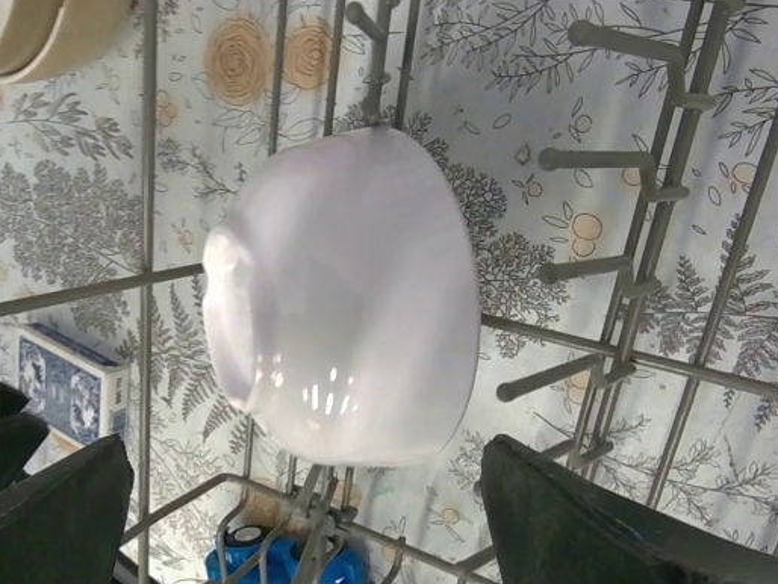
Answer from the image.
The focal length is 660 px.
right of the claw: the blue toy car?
Yes.
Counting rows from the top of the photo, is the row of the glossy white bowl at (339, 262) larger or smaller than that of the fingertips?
The row number is smaller for the glossy white bowl at (339, 262).
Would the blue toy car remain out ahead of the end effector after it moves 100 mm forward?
No.
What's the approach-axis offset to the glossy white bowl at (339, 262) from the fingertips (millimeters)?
Around 50 mm forward.
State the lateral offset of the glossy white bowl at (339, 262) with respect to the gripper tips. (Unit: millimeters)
Best guess: 9 mm right.
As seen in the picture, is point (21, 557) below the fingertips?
Yes.
